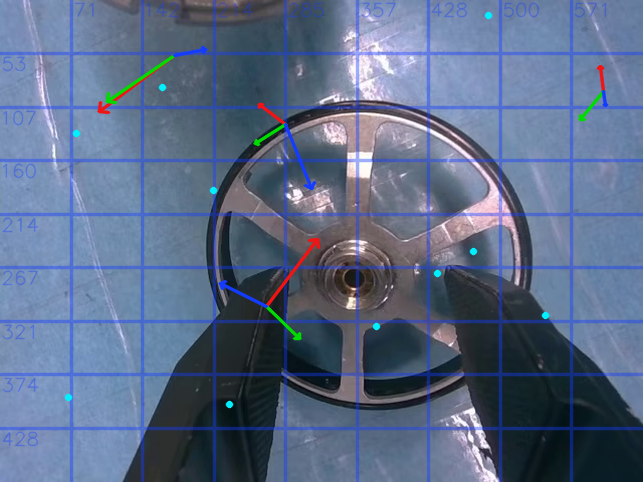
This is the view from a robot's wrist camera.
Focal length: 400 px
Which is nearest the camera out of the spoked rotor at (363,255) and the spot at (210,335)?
The spot at (210,335).
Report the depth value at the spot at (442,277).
Approx. 12.2 cm.
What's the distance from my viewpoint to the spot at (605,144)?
Approx. 12.0 cm.
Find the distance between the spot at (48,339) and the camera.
Approx. 13.5 cm.
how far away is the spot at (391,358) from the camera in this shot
Approx. 12.1 cm.
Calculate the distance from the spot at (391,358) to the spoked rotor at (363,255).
Approx. 4.1 cm.
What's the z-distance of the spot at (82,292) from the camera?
Approx. 13.3 cm.
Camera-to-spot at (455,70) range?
Approx. 12.1 cm.
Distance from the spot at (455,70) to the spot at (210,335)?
Approx. 10.5 cm.
